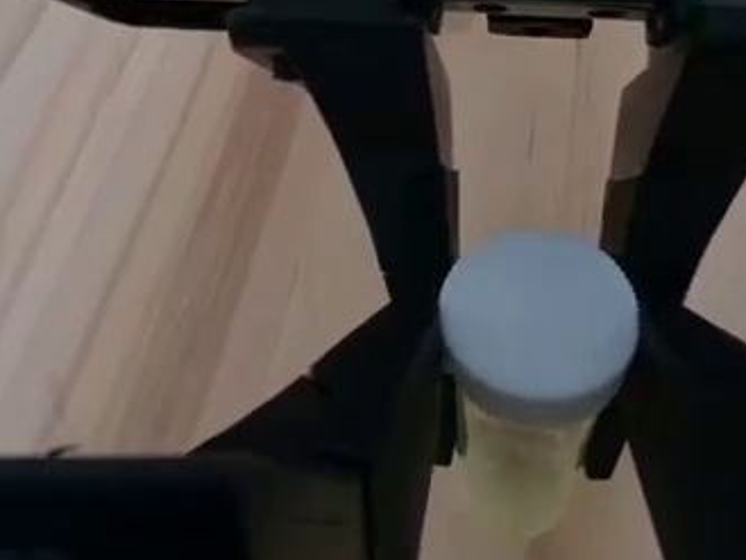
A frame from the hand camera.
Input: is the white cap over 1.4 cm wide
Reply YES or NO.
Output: YES
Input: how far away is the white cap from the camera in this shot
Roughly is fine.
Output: Roughly 10 cm.
